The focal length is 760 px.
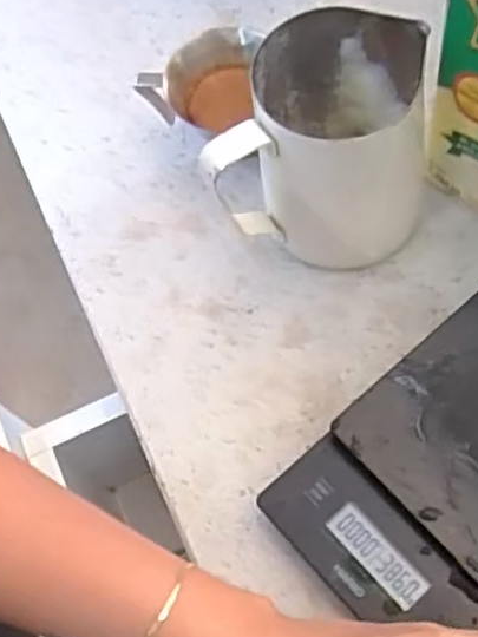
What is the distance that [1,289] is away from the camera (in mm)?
1372

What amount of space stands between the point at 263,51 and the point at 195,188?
4.56 inches

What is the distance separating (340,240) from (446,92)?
0.094 metres

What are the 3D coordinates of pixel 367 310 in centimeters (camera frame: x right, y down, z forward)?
(7.3, -0.4, 42.3)

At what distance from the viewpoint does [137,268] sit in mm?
452

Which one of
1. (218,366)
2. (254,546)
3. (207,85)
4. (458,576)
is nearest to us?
(458,576)

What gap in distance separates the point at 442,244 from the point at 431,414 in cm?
11.9

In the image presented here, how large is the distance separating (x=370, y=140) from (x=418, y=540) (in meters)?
0.187

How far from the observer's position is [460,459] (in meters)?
0.352

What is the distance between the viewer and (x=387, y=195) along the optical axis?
39.0 cm

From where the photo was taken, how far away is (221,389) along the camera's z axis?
41.5 cm

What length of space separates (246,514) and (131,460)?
156mm

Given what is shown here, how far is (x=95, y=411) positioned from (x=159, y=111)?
198mm

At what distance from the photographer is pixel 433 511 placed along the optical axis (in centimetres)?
34.4

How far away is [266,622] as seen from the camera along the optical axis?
29.9cm

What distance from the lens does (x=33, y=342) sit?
1.366m

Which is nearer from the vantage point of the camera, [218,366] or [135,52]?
[218,366]

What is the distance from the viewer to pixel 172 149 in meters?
0.484

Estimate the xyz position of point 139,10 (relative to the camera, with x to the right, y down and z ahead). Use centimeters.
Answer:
(-6.5, -20.7, 53.6)

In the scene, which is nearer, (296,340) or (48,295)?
(296,340)

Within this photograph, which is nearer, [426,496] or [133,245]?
[426,496]

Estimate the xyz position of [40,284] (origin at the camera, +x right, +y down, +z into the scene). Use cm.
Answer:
(-33.2, -5.4, 134.4)

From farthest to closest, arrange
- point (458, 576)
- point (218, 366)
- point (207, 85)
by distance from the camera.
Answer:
1. point (207, 85)
2. point (218, 366)
3. point (458, 576)
